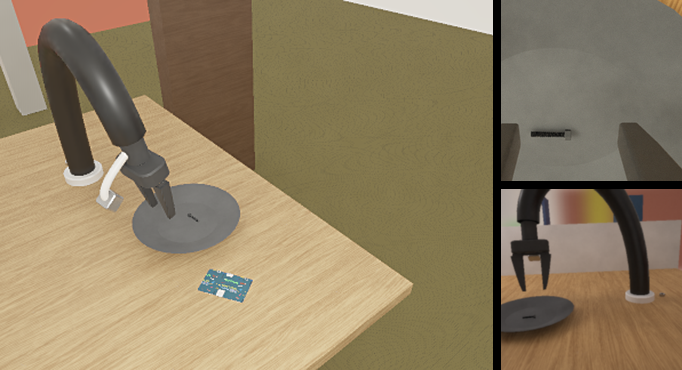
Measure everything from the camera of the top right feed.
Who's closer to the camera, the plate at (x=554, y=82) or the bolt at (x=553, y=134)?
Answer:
the plate
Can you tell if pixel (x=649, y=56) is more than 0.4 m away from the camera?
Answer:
no
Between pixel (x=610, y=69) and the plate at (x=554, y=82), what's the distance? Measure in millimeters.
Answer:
roughly 39 mm
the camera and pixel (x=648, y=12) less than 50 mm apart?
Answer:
no
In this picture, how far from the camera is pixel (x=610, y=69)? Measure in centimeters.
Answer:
roughly 16.1 cm
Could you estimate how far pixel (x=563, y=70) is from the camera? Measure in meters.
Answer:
roughly 0.158 m
